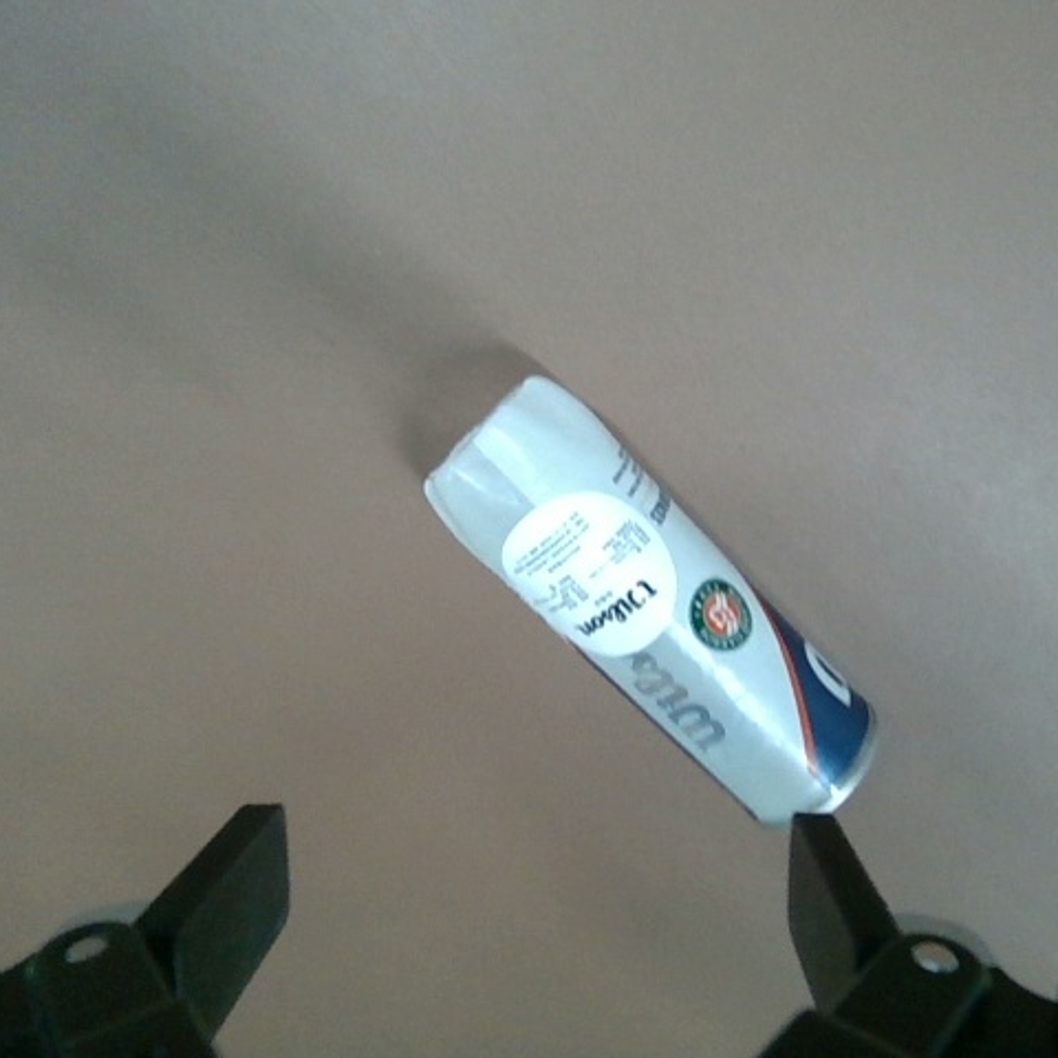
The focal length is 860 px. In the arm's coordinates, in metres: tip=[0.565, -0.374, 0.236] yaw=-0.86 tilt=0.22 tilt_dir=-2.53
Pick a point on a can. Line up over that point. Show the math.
Can: pixel (549, 501)
Going straight down, the gripper lands at: (574, 570)
Error right in the picture ~ -0.008 m
Error up in the picture ~ 0.026 m
Picture right, in the arm's axes = (cos(yaw), sin(yaw)) = (cos(-0.86), sin(-0.86)) = (0.652, -0.758)
Picture up, in the arm's axes = (-sin(yaw), cos(yaw)) = (0.758, 0.652)
Move = error right * picture right + error up * picture up = -0.008 * (0.652, -0.758) + 0.026 * (0.758, 0.652) = (0.014, 0.023) m
Target = tip + move = (0.565, -0.374) + (0.014, 0.023) = (0.579, -0.351) m
Distance to move = sqrt(0.014**2 + 0.023**2) = 0.027 m
Lined up before moving (within 0.02 m)? 0.027 >= 0.02, so no
